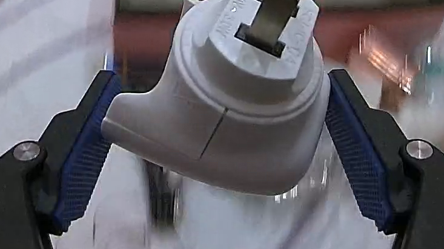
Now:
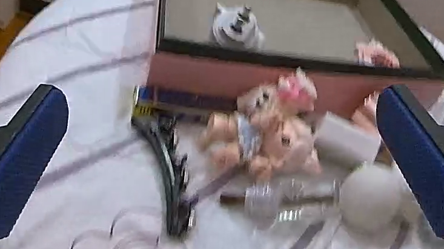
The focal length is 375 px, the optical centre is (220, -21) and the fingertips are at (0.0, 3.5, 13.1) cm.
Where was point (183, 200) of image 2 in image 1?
[165, 186]
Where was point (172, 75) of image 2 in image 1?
[139, 43]
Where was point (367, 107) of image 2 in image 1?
[361, 49]
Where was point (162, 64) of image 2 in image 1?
[127, 32]
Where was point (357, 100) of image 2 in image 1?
[348, 41]
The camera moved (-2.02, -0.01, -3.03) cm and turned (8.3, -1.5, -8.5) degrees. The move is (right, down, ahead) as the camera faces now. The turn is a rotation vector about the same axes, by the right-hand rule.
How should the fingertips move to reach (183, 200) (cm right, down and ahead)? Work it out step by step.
In image 1: (165, 186)
Lens distortion: too large to triangulate
Depth ≈ 19.3 cm
Right of the camera ≈ -2.2 cm
Down from the camera ≈ 13.1 cm
Offset = (right, down, depth) - fingertips = (-2.2, 13.1, 19.3) - (0.0, 3.5, 13.1) = (-2.2, 9.6, 6.2) cm
Between the fingers? no
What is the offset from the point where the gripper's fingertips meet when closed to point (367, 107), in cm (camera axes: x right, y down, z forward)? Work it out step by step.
In image 1: (361, 49)
Lens distortion: too large to triangulate
Depth ≈ 27.1 cm
Right of the camera ≈ 11.8 cm
Down from the camera ≈ 10.2 cm
Offset = (right, down, depth) - fingertips = (11.8, 10.2, 27.1) - (0.0, 3.5, 13.1) = (11.8, 6.7, 14.0) cm
Between the fingers? no
